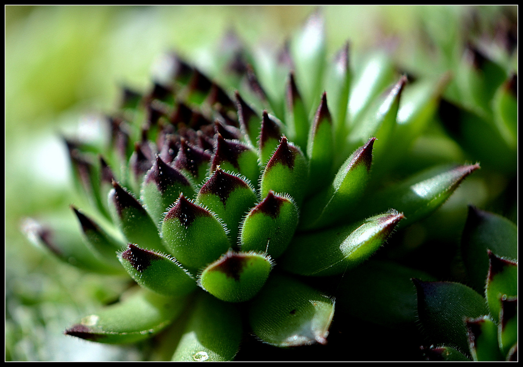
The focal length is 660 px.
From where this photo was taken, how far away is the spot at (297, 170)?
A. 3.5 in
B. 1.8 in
A

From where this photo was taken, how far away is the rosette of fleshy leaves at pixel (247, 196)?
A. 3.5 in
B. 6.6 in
A

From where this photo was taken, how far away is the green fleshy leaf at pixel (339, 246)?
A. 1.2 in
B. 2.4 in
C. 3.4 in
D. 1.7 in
C

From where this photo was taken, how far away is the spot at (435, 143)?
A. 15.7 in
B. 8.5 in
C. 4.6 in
C

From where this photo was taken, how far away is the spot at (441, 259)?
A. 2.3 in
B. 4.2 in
B

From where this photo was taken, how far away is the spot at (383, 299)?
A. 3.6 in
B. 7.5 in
A

